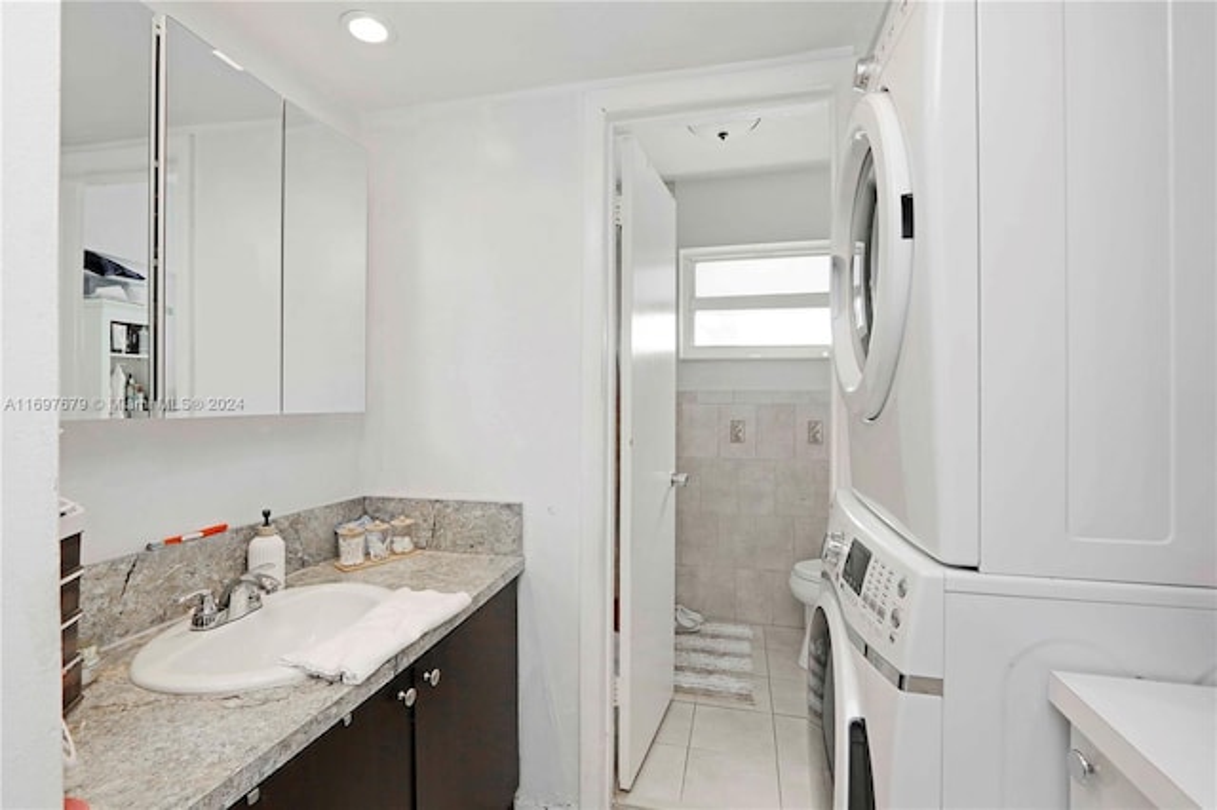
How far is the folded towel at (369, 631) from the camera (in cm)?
122.1
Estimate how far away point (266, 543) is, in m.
1.559
